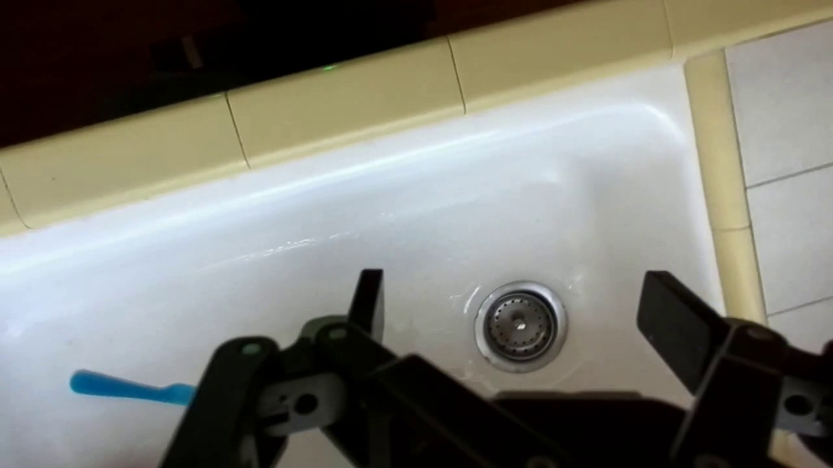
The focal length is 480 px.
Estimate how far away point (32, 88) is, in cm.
112.9
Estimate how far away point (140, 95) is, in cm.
106.0
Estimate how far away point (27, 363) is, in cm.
51.1
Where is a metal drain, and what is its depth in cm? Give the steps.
Position in the image: (522, 317)
Edge pixels: (520, 282), (520, 372)
Size in pixels = 372 - 282 = 90 px
Actual size ≈ 11.0 cm
Depth = focal length × actual size / size in pixels = 480 × 11.0 / 90 = 58.7 cm
